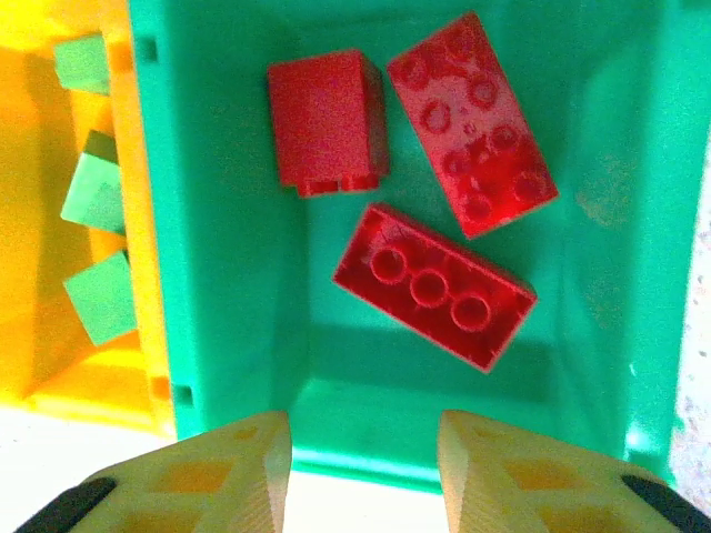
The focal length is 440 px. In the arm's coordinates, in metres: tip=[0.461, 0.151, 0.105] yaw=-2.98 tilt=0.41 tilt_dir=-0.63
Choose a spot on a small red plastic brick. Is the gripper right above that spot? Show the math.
Small red plastic brick: at (428, 282)
Where the gripper would land: (416, 339)
Gap right in the image ≈ 0.003 m
Gap up in the image ≈ 0.021 m
Image right, in the arm's axes = (cos(yaw), sin(yaw)) = (cos(-2.98), sin(-2.98)) = (-0.987, -0.161)
Image up, in the arm's axes = (-sin(yaw), cos(yaw)) = (0.161, -0.987)
Move = gap right × image right + gap up × image up = 0.003 × (-0.987, -0.161) + 0.021 × (0.161, -0.987) = (0.000, -0.021) m
Goal = tip + move = (0.461, 0.151) + (0.000, -0.021) = (0.461, 0.130) m
Length of the move = √(0.000² + (-0.021)²) = 0.021 m
Lined up (within 0.02 m)? 0.021 ≥ 0.02, so no
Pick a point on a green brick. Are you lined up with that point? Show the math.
Green brick: at (100, 291)
Where the gripper would land: (416, 339)
Gap right in the image ≈ -0.132 m
Gap up in the image ≈ 0.012 m
Image right, in the arm's axes = (cos(yaw), sin(yaw)) = (cos(-2.98), sin(-2.98)) = (-0.987, -0.161)
Image up, in the arm's axes = (-sin(yaw), cos(yaw)) = (0.161, -0.987)
Move = gap right × image right + gap up × image up = -0.132 × (-0.987, -0.161) + 0.012 × (0.161, -0.987) = (0.132, 0.009) m
Goal = tip + move = (0.461, 0.151) + (0.132, 0.009) = (0.593, 0.160) m
Length of the move = √(0.132² + 0.009²) = 0.132 m
Lined up (within 0.02 m)? 0.132 ≥ 0.02, so no
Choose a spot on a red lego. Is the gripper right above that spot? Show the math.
Red lego: at (327, 97)
Where the gripper would land: (416, 339)
Gap right in the image ≈ -0.027 m
Gap up in the image ≈ 0.080 m
Image right, in the arm's axes = (cos(yaw), sin(yaw)) = (cos(-2.98), sin(-2.98)) = (-0.987, -0.161)
Image up, in the arm's axes = (-sin(yaw), cos(yaw)) = (0.161, -0.987)
Move = gap right × image right + gap up × image up = -0.027 × (-0.987, -0.161) + 0.080 × (0.161, -0.987) = (0.040, -0.075) m
Goal = tip + move = (0.461, 0.151) + (0.040, -0.075) = (0.501, 0.076) m
Length of the move = √(0.040² + (-0.075)²) = 0.085 m
Lined up (within 0.02 m)? 0.085 ≥ 0.02, so no
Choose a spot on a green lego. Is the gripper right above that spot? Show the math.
Green lego: at (82, 66)
Where the gripper would land: (416, 339)
Gap right in the image ≈ -0.124 m
Gap up in the image ≈ 0.099 m
Image right, in the arm's axes = (cos(yaw), sin(yaw)) = (cos(-2.98), sin(-2.98)) = (-0.987, -0.161)
Image up, in the arm's axes = (-sin(yaw), cos(yaw)) = (0.161, -0.987)
Move = gap right × image right + gap up × image up = -0.124 × (-0.987, -0.161) + 0.099 × (0.161, -0.987) = (0.138, -0.078) m
Goal = tip + move = (0.461, 0.151) + (0.138, -0.078) = (0.599, 0.073) m
Length of the move = √(0.138² + (-0.078)²) = 0.159 m
Lined up (within 0.02 m)? 0.159 ≥ 0.02, so no
